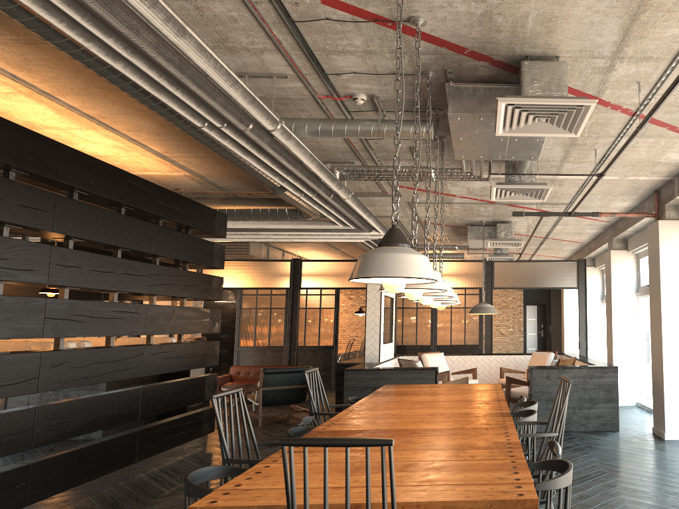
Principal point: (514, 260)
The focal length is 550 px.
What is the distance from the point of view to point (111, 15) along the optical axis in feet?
7.80

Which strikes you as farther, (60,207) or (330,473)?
(60,207)

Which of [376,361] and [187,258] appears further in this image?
[376,361]

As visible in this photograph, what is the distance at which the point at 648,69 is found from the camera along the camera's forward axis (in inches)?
148

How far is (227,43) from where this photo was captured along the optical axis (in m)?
3.39

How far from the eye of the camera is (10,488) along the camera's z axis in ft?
12.1

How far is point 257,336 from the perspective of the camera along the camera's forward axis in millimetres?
12117

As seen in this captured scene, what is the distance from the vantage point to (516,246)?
9.53 meters

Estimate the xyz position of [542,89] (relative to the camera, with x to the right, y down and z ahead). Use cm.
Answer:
(18, -109, 351)

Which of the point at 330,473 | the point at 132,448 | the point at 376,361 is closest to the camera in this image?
the point at 330,473

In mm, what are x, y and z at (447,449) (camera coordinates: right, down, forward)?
(-313, 899, 2622)

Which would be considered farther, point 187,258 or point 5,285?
point 5,285

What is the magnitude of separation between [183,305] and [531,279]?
680cm

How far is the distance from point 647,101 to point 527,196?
1852mm

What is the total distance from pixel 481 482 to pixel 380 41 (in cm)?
263

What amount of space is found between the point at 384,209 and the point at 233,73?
17.1ft

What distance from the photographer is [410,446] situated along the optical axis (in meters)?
2.68

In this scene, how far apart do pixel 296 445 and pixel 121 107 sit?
403 centimetres

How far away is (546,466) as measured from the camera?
2695 millimetres

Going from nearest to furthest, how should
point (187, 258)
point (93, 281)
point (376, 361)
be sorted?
point (93, 281)
point (187, 258)
point (376, 361)

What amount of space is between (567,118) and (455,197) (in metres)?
4.05

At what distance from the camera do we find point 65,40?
9.09ft

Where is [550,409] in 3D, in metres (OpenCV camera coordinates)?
(0.47, 1.93, 7.15)
